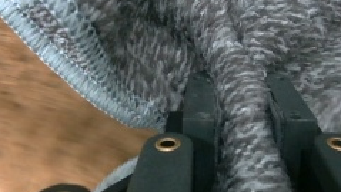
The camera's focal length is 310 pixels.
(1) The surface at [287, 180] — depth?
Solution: 8 cm
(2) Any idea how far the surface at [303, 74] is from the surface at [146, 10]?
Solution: 8 cm
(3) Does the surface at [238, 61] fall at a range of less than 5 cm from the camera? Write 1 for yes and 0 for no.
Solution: 0
